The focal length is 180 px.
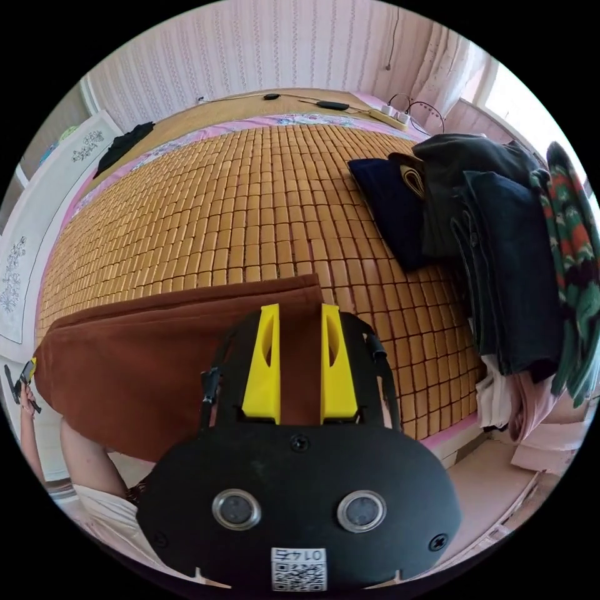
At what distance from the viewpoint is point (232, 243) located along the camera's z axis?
23.2 centimetres

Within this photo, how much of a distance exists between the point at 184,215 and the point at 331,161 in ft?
1.032

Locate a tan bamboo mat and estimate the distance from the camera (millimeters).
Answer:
(250,200), 257 millimeters

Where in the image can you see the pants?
(156, 350)

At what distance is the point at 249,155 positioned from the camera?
0.302 metres

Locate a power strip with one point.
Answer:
[387,114]

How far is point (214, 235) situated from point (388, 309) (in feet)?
0.891

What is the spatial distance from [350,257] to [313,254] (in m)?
0.050

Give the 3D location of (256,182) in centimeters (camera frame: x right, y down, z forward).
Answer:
(-8.3, -23.1, 27.2)

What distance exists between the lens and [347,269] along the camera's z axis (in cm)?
22.3

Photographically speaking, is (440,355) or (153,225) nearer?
(440,355)

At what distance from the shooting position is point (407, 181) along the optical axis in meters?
0.203

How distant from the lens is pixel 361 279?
21.9cm

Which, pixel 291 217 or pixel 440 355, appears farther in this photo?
pixel 291 217

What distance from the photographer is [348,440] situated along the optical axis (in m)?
0.044

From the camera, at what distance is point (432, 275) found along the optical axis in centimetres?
22.4

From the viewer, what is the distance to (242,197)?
259mm

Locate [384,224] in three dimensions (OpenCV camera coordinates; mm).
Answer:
(122, -120, 223)

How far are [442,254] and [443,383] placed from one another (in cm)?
17.9
